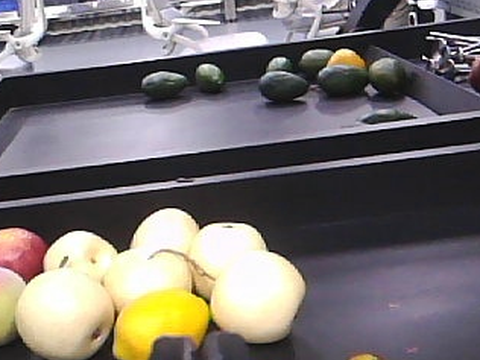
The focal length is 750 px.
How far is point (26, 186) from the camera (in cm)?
97.9
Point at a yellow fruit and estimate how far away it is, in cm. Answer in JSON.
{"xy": [173, 310], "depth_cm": 63.2}
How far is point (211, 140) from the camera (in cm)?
126.3
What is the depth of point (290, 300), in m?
0.64
